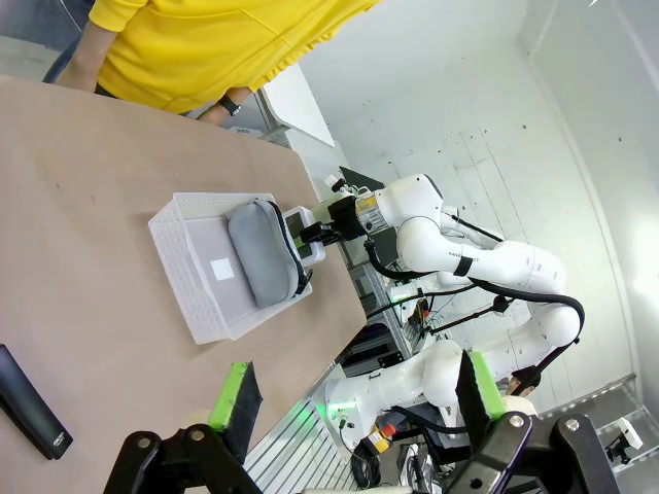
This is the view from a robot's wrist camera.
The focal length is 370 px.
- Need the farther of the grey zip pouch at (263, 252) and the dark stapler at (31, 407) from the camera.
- the grey zip pouch
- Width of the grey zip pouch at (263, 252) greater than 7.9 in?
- no
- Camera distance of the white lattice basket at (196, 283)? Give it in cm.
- approx. 47.6 cm
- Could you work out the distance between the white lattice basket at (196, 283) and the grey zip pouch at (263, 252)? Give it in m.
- approx. 0.191 m
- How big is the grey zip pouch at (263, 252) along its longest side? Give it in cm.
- approx. 18.7 cm
